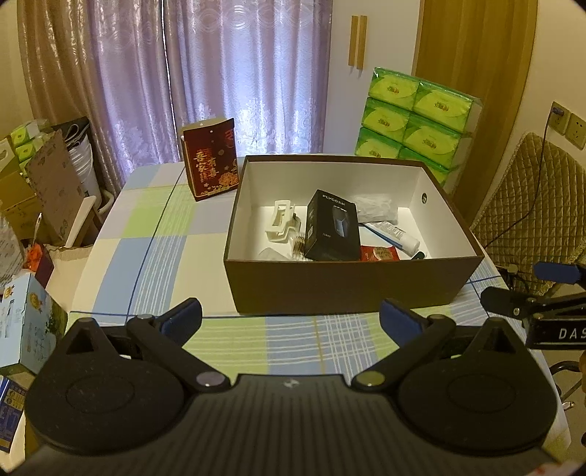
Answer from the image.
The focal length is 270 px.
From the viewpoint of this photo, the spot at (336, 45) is 42.0 inches away.
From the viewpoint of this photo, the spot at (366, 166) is 19.2 inches away.
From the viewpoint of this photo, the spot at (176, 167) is 26.3 inches away.
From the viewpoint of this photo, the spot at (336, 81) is 46.0 inches away.
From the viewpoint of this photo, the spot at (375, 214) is 19.9 inches away.
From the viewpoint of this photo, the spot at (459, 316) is 14.7 inches away.
